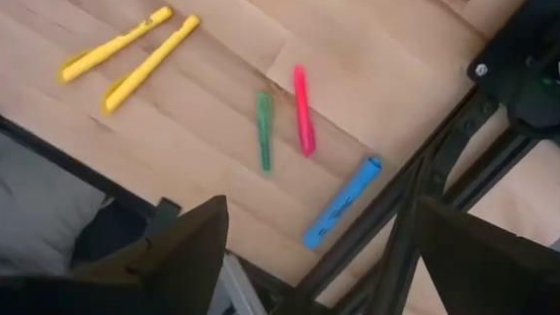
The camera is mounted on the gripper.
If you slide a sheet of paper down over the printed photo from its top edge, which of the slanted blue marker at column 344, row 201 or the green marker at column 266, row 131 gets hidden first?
The green marker
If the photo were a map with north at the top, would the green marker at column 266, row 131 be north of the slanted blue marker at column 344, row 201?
Yes
